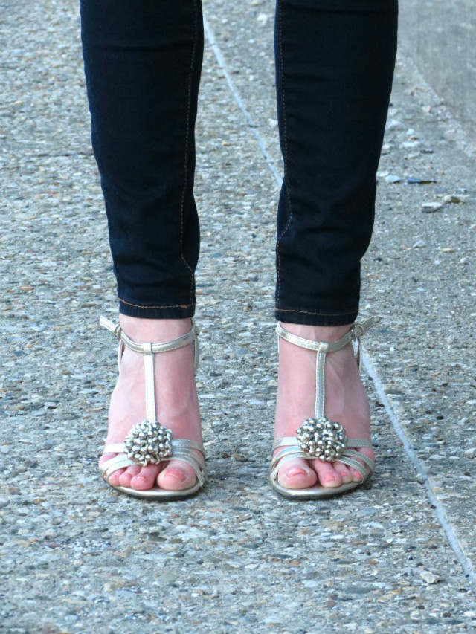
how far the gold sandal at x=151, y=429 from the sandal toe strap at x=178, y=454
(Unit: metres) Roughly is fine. 0.03 metres
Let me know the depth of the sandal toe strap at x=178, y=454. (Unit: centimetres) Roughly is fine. That's 129 centimetres.
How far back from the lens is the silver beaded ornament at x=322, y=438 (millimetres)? I'd say 1285 millimetres.
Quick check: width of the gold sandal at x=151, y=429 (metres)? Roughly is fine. 0.08 metres, roughly.
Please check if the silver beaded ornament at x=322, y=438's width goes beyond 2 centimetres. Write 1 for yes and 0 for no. 1
